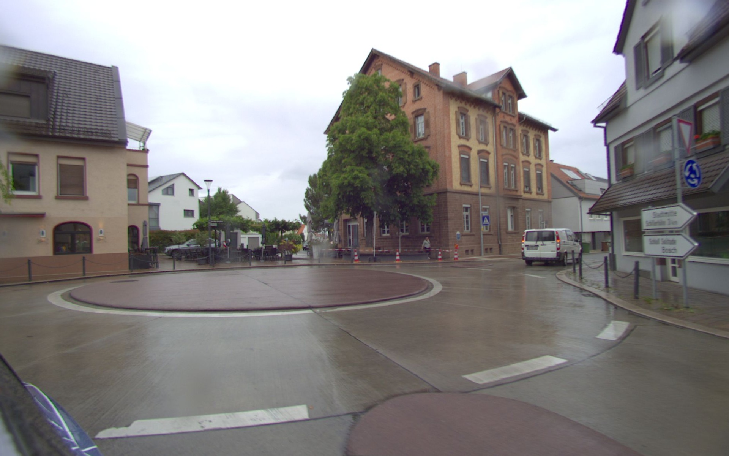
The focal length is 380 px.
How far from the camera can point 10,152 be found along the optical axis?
1751cm

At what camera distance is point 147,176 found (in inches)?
968

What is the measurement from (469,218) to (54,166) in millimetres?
26172

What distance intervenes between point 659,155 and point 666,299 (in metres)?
4.01

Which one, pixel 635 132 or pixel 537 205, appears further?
pixel 537 205

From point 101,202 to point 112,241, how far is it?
2.00 meters

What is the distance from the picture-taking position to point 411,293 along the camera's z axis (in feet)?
32.9

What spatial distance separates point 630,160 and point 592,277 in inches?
159

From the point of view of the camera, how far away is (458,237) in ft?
92.8

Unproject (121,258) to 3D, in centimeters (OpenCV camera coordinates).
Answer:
(-1241, 165, 1982)

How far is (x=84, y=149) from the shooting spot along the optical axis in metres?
19.1

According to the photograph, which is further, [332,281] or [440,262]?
[440,262]

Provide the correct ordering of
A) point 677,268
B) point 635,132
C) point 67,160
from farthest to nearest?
point 67,160 → point 635,132 → point 677,268

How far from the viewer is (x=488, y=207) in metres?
31.4

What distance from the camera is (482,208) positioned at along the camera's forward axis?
30619mm

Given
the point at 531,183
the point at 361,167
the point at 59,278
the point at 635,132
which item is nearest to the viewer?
the point at 635,132

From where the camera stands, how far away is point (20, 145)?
58.1 ft

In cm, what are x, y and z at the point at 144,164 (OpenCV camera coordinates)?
(-1387, -391, 2453)

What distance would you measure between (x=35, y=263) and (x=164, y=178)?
103 ft

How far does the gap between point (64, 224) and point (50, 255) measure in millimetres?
1559

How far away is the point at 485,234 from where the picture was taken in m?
31.2

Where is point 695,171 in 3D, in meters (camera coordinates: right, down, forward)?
(6.77, -1.07, 7.62)

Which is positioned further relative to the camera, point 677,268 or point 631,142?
point 631,142
